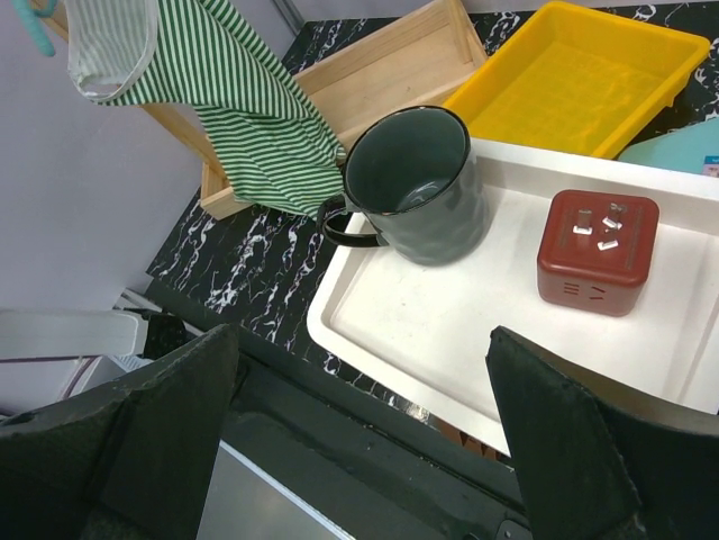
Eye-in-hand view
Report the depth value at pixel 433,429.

0.54 metres

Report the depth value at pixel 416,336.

0.33 metres

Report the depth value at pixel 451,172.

0.34 metres

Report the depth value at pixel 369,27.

0.94 metres

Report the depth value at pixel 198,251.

0.87 metres

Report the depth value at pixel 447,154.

0.33 metres

